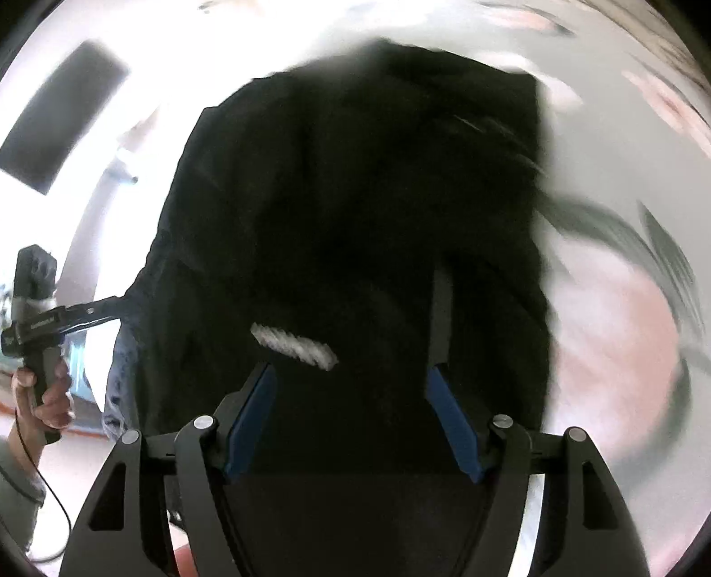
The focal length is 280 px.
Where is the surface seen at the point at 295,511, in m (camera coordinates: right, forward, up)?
(-0.044, 0.150, -0.166)

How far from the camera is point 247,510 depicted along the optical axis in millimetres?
160

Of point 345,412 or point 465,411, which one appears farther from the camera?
point 345,412

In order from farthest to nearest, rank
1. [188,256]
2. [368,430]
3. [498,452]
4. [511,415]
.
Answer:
[188,256] → [368,430] → [511,415] → [498,452]

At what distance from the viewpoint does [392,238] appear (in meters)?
0.191

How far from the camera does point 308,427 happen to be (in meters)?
0.171

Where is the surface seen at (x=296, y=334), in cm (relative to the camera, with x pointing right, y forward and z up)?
(-4.4, 19.8, -3.4)

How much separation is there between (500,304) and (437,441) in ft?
0.303

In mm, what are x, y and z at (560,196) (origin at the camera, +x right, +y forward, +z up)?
(172, 173, 78)

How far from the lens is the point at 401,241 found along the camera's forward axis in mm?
188

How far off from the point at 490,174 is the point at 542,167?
70 millimetres

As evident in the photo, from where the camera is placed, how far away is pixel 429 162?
0.196m

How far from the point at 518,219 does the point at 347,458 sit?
0.197 meters

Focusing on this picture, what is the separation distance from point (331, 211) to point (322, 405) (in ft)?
0.481

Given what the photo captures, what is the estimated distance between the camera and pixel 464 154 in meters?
0.189

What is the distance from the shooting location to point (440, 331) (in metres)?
0.161

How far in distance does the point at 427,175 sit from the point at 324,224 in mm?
90

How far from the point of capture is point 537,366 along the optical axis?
0.135 metres

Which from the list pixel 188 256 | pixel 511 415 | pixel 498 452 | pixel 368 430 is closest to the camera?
pixel 498 452

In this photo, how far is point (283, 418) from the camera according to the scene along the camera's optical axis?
180 mm

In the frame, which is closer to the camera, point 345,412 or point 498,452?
point 498,452

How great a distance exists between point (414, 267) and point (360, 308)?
0.150 ft

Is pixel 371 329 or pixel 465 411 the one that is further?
pixel 371 329
